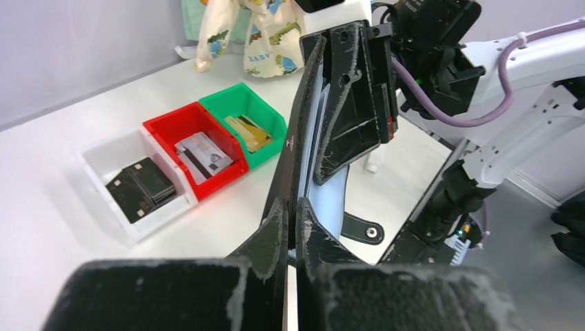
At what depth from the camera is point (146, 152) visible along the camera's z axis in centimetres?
57.7

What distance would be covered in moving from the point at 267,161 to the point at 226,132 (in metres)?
0.117

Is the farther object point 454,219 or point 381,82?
point 454,219

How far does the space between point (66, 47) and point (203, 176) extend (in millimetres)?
388

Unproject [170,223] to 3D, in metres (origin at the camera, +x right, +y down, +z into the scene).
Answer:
(-0.225, 0.100, 0.526)

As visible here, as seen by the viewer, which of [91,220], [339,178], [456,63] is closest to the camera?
[339,178]

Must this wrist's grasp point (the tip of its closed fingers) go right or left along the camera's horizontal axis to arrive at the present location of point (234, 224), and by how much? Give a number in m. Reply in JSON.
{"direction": "left", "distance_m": 0.113}

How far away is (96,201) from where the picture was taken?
20.65 inches

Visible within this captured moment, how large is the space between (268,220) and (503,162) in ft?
1.730

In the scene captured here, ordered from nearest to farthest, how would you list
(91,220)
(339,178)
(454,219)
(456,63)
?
1. (339,178)
2. (456,63)
3. (91,220)
4. (454,219)

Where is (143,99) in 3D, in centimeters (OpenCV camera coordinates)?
(-36.0, -15.6, 69.3)

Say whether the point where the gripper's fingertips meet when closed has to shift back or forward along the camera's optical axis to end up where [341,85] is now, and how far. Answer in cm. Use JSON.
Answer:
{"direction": "forward", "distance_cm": 7.4}

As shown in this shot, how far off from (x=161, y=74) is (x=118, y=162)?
12.13 inches

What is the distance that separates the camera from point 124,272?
33 mm

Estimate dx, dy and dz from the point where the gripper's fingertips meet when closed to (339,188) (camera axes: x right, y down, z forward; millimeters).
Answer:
(34, -2, 79)

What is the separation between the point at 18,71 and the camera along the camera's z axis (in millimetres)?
562

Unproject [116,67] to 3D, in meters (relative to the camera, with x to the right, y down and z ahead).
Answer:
(-0.434, -0.236, 0.708)

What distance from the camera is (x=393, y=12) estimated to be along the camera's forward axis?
0.919 feet

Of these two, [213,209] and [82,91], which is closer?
[213,209]

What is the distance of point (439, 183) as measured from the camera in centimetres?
70.6

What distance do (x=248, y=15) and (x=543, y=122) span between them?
23.06 inches

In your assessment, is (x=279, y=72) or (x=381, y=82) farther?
(x=279, y=72)

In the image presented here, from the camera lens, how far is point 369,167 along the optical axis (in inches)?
27.16

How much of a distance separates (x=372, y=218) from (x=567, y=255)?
1.514 feet

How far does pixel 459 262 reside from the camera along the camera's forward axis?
0.599 meters

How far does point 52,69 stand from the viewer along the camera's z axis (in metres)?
0.603

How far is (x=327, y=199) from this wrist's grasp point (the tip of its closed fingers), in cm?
7.2
